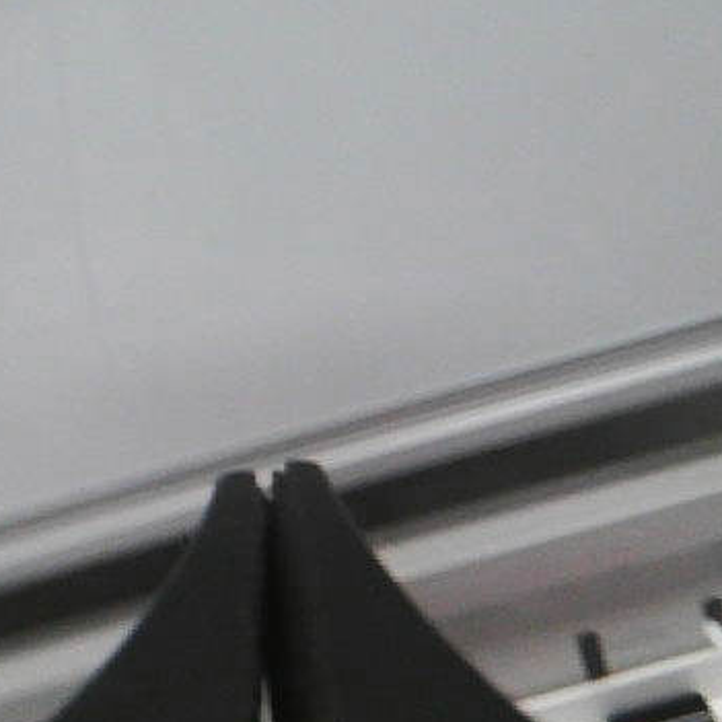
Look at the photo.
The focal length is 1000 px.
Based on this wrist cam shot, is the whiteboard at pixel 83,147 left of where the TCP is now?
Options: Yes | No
Yes
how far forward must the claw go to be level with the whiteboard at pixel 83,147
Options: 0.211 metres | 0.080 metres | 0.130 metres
0.130 metres
